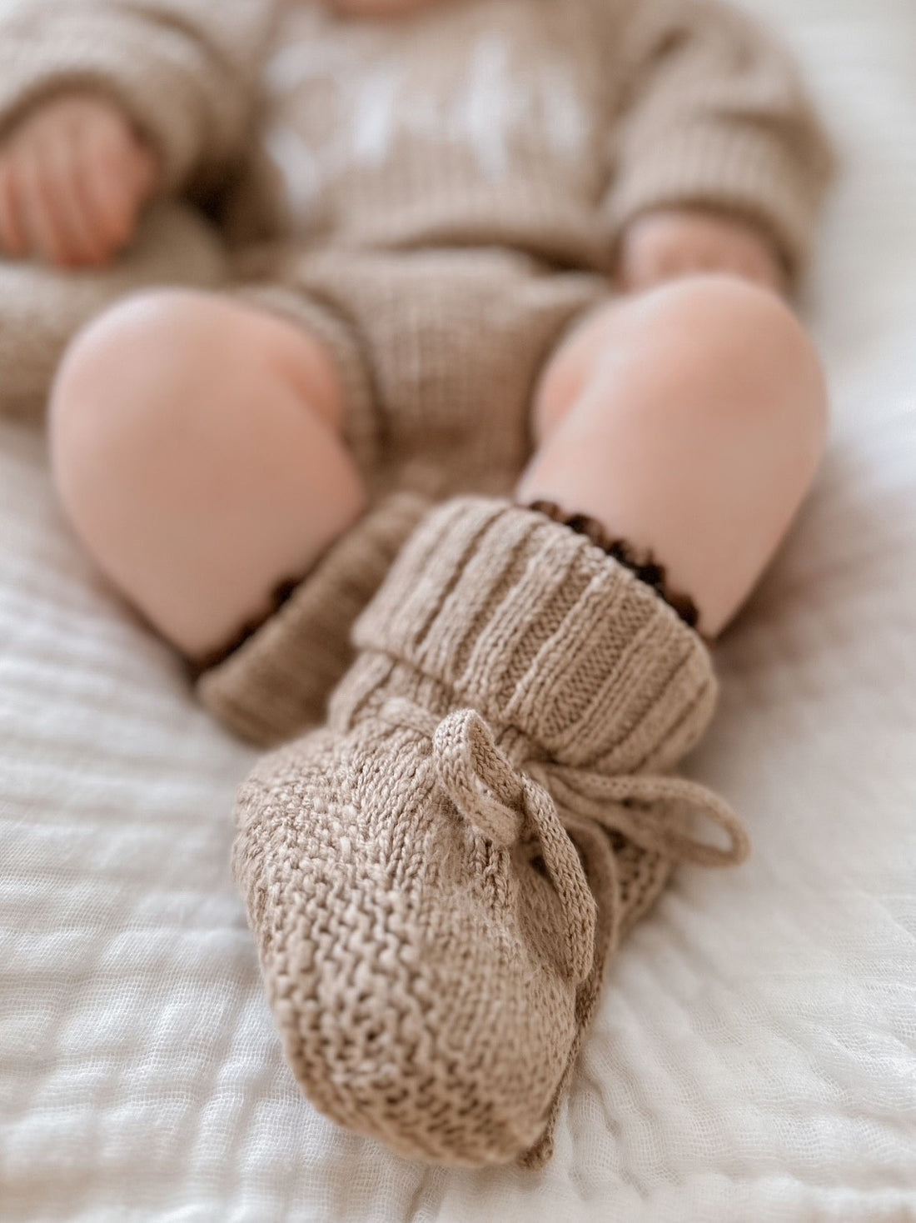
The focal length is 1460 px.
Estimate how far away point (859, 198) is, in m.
0.427
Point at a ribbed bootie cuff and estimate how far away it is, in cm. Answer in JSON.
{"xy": [543, 637], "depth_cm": 27.4}
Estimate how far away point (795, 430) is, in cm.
30.6
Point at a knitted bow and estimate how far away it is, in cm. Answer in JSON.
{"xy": [573, 797], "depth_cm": 27.3}
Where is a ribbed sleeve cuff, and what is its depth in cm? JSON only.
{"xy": [727, 186], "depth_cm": 38.9}
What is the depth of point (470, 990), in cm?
23.5
